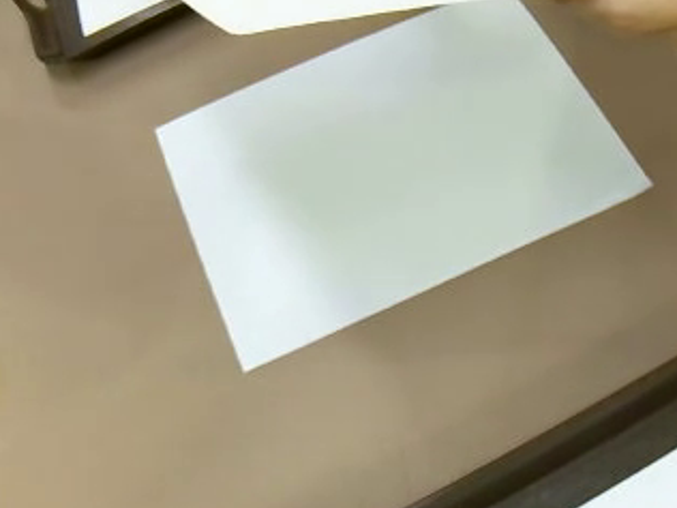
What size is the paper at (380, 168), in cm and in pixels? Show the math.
Actual span ≈ 29.3 cm
Endpoints: (199, 251), (576, 81)
Span in the image = √((576 − 199)² + (251 − 81)²) = 414 px
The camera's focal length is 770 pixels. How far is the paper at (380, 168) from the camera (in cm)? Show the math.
Depth = focal length × actual span ÷ span in the image = 770 × 29.3 ÷ 414 = 54.5 cm
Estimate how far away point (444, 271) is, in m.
0.490
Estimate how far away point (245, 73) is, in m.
0.561
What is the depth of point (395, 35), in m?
0.562
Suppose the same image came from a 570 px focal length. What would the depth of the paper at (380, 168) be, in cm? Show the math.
Depth = focal length × actual span ÷ span in the image = 570 × 29.3 ÷ 414 = 40.3 cm
